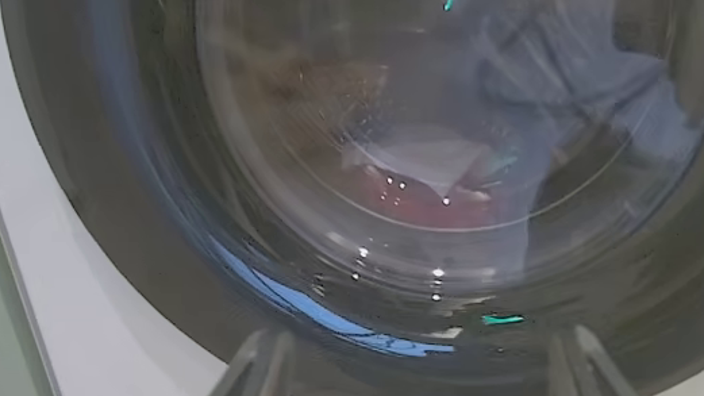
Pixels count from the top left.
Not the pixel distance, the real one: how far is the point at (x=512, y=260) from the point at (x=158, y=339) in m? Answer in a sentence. The direct distance between the point at (x=512, y=260) and the point at (x=158, y=339) works out to 0.266m.
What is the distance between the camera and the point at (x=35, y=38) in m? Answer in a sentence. The camera depth at the point at (x=35, y=38) is 0.371m.
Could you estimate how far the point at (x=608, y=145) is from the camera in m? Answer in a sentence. Along the camera's viewing axis, the point at (x=608, y=145) is 0.409m out.
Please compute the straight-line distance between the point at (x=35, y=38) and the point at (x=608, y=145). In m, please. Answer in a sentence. The point at (x=35, y=38) and the point at (x=608, y=145) sit about 0.327m from each other.
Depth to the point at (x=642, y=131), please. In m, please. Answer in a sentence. Relative to the camera, the point at (x=642, y=131) sits at a depth of 0.398m.
